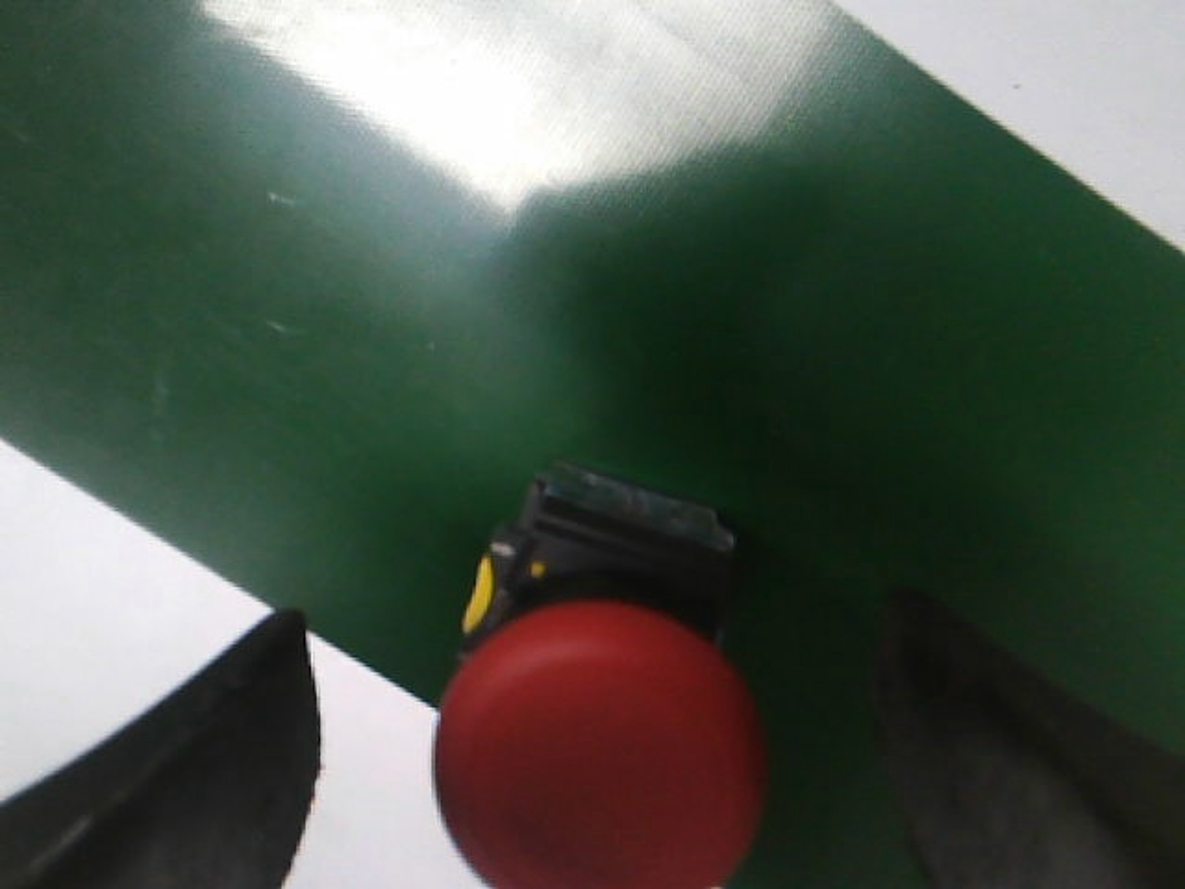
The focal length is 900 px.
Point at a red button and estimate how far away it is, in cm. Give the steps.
Position in the image: (602, 749)
Opposite edges: (436, 745), (763, 745)
Apparent size = 763 − 436 = 327 px
Real size ≈ 3.6 cm
Distance from the camera = focal length × real size / apparent size = 900 × 3.6 / 327 = 9.9 cm
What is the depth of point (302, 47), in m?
0.156
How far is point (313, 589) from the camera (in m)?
0.175
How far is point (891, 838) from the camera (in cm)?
18.1
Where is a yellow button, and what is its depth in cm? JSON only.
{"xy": [484, 591], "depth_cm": 12.6}
